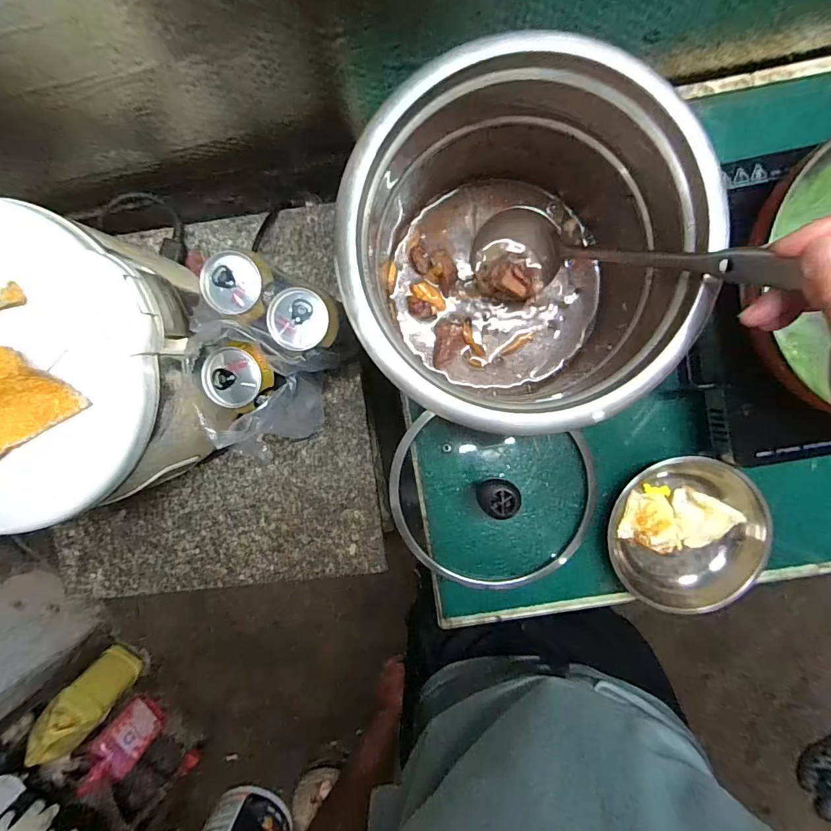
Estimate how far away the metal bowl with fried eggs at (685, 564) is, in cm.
51.9
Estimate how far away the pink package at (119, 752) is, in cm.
130.1
